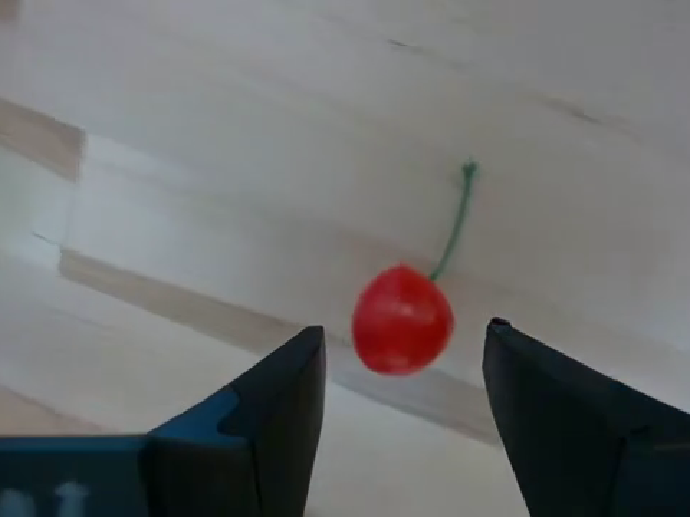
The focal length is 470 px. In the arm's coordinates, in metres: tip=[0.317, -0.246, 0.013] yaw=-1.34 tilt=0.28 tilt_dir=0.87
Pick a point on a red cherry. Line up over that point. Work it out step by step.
Red cherry: at (400, 319)
Going straight down, the gripper lands at: (401, 344)
Offset right in the picture ≈ 0.001 m
Offset up in the picture ≈ 0.007 m
Picture right, in the arm's axes = (cos(yaw), sin(yaw)) = (cos(-1.34), sin(-1.34)) = (0.229, -0.973)
Picture up, in the arm's axes = (-sin(yaw), cos(yaw)) = (0.973, 0.229)
Move = offset right × picture right + offset up × picture up = 0.001 × (0.229, -0.973) + 0.007 × (0.973, 0.229) = (0.007, 0.001) m
New position = tip + move = (0.317, -0.246) + (0.007, 0.001) = (0.324, -0.245) m
Distance to move = √(0.007² + 0.001²) = 0.007 m
Lined up before the move (within 0.02 m)? 0.007 < 0.02, so yes
